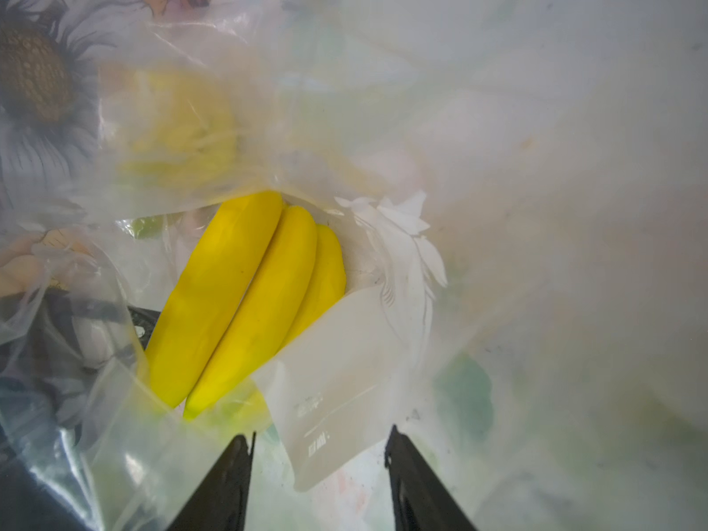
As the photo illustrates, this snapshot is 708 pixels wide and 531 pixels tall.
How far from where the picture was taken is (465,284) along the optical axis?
0.597 ft

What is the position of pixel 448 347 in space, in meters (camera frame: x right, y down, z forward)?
(0.054, 0.045, 0.179)

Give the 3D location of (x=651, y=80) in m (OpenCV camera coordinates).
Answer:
(0.142, -0.083, 0.166)

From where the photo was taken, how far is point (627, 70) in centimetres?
17.1

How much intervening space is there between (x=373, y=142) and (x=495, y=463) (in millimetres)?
203

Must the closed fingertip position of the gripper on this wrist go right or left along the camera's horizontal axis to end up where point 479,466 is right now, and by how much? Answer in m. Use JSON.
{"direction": "right", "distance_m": 0.075}

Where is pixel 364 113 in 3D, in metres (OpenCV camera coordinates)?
(0.007, -0.110, 0.240)

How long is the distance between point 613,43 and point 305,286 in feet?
0.669

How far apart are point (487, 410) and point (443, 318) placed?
0.050 metres

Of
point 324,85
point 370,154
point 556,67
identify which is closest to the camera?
point 556,67

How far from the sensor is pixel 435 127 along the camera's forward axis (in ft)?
0.690

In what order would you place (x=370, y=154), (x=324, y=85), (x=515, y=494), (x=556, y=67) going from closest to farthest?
(x=515, y=494)
(x=556, y=67)
(x=370, y=154)
(x=324, y=85)

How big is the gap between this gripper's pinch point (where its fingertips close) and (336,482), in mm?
126

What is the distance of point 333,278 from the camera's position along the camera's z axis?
0.665 feet

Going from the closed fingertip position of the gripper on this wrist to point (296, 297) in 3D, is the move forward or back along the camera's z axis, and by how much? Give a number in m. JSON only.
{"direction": "forward", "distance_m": 0.085}

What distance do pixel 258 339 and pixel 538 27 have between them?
0.237m

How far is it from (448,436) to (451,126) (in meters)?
0.177

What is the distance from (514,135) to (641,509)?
0.576 feet

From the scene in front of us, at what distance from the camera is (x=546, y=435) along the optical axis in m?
0.152

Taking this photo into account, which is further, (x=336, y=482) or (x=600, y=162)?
(x=336, y=482)

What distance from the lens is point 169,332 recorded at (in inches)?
6.05

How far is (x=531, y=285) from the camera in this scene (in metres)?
0.168

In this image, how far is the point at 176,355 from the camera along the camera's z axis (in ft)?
0.503

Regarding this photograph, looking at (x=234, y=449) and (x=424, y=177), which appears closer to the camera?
(x=234, y=449)

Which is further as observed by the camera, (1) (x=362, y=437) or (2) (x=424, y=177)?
(2) (x=424, y=177)

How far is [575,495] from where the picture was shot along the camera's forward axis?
0.472ft

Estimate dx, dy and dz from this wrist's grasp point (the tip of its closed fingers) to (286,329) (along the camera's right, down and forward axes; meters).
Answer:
(-0.031, -0.018, 0.082)
